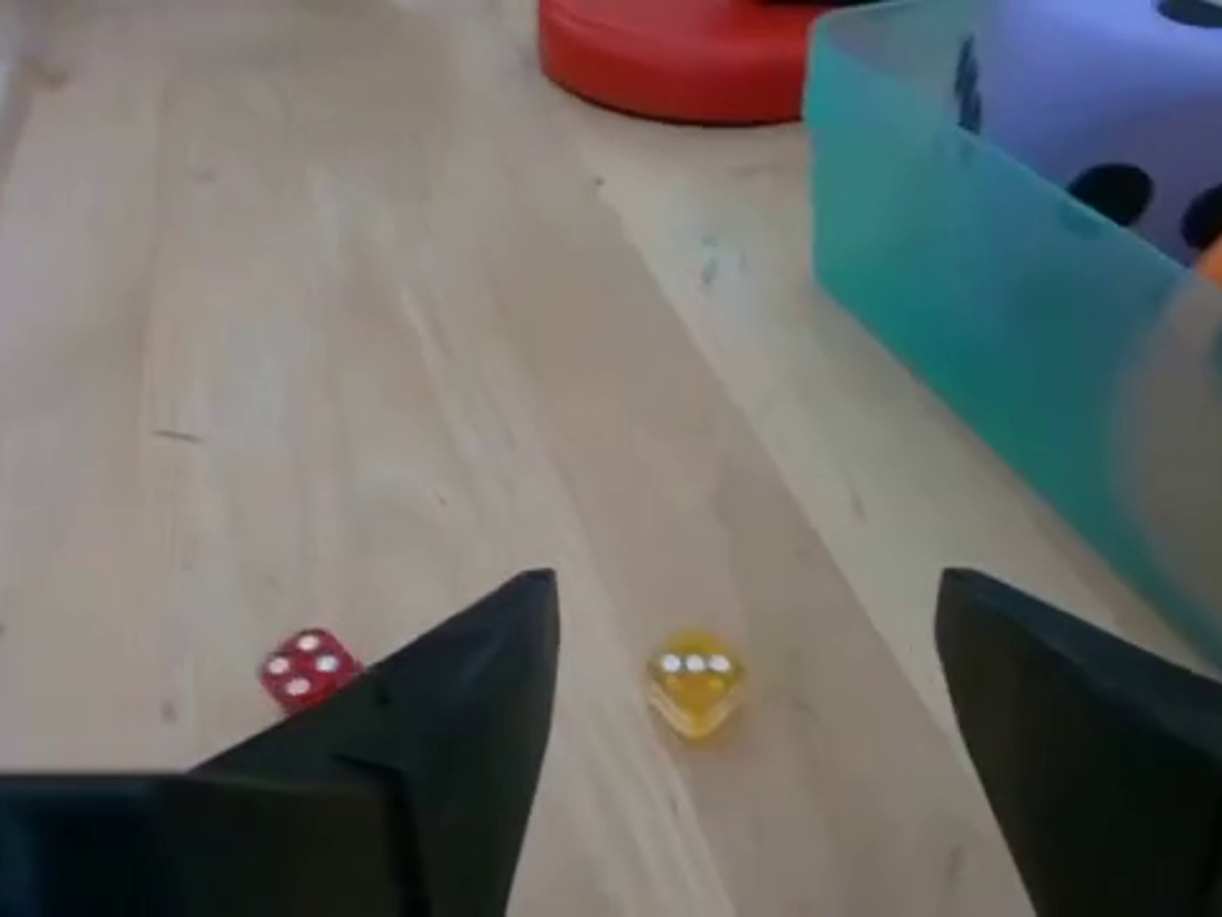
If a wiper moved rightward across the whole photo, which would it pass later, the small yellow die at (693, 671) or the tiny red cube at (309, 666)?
the small yellow die
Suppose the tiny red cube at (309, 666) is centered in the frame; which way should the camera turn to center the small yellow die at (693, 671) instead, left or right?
right
